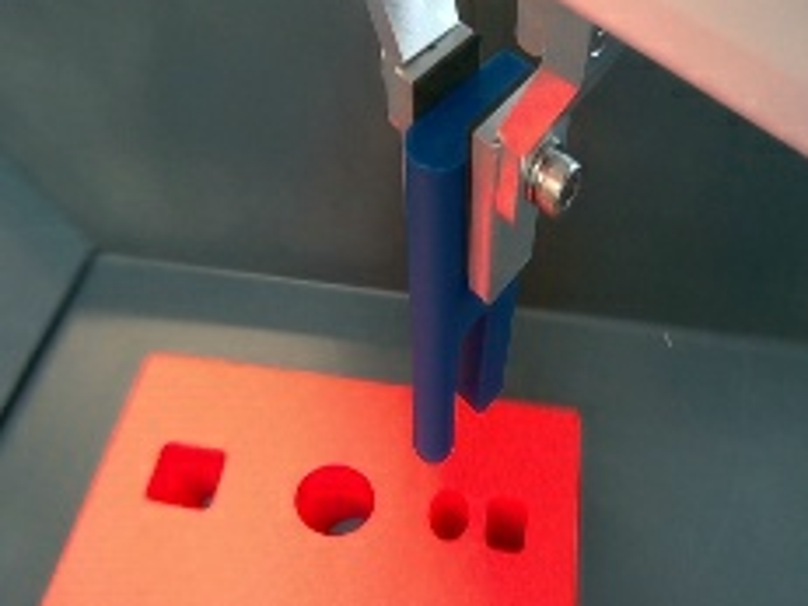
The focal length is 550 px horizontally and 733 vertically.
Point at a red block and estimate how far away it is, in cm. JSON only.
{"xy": [246, 541], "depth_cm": 24.3}
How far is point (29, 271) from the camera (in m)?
0.369
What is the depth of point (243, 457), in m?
0.262
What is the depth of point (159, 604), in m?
0.234
